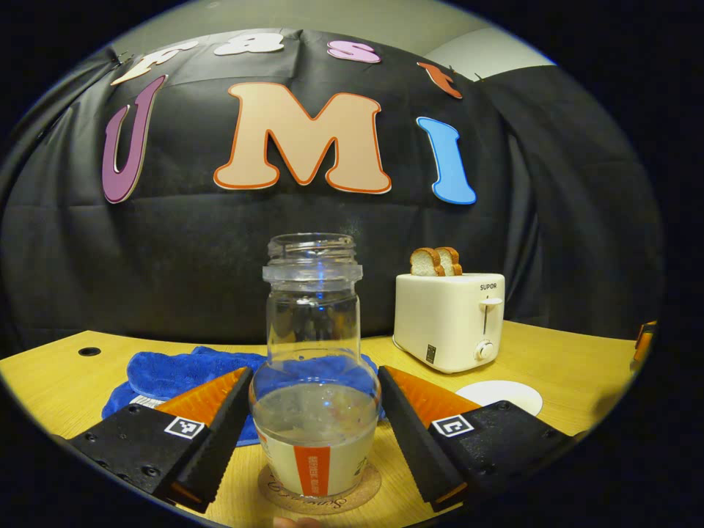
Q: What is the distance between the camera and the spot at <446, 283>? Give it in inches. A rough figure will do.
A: 12 inches
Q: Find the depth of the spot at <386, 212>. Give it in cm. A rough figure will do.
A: 47 centimetres
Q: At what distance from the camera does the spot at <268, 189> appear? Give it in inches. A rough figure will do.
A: 15 inches
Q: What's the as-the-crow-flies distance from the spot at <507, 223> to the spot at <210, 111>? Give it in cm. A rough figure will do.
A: 87 centimetres
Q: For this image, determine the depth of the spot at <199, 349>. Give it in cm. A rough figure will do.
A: 32 centimetres
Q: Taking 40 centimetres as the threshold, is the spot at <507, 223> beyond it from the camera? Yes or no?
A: yes
